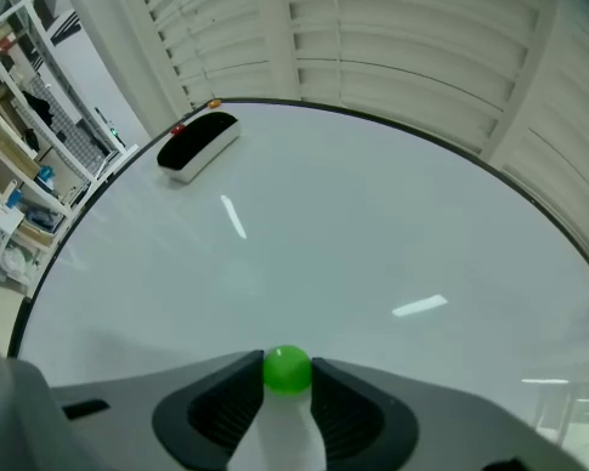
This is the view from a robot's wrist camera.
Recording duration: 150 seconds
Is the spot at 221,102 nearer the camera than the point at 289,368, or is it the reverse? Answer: The point at 289,368
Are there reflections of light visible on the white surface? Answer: Yes, there are.
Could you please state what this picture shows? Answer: The picture shows a gripper with a round green object between its dark fingers, facing a glossy white board on which a black and white eraser-like object rests.
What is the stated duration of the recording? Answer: The stated duration of the recording is 150 seconds.
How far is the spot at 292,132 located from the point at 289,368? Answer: Approximately 267 mm
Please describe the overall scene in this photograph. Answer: A gripper at the bottom of the view holds a small, round green object in front of a glossy white surface with a dark edge. A black and white eraser-like object rests near the upper left edge of the surface, with small red and orange items beside it. Pale slatted panels stand behind the surface, and cluttered shelving is visible at the upper left.
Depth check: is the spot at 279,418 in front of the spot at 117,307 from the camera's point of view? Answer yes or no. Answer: Yes
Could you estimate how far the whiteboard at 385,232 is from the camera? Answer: Approximately 147 mm
